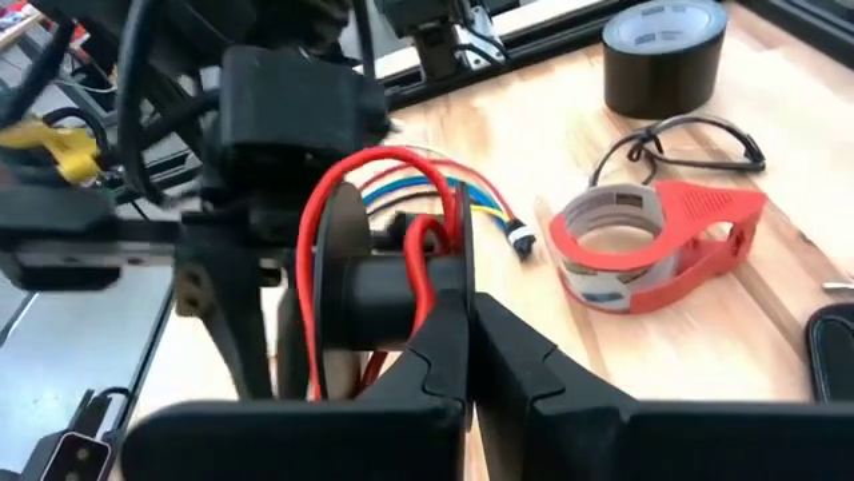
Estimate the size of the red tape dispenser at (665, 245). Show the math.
Actual span: about 13.1 cm
Opposite edges: (560, 253), (751, 240)
Apparent span = sqrt((751 - 560)^2 + (253 - 240)^2) = 191 px
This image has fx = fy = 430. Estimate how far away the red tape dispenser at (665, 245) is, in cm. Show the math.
Distance from the camera = focal length * actual span / apparent span = 430 * 13.1 / 191 = 29.5 cm
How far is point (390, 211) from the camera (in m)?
0.470
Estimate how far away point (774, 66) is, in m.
0.428
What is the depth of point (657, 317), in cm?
30.4
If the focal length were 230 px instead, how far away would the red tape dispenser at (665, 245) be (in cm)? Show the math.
Distance from the camera = focal length * actual span / apparent span = 230 * 13.1 / 191 = 15.8 cm
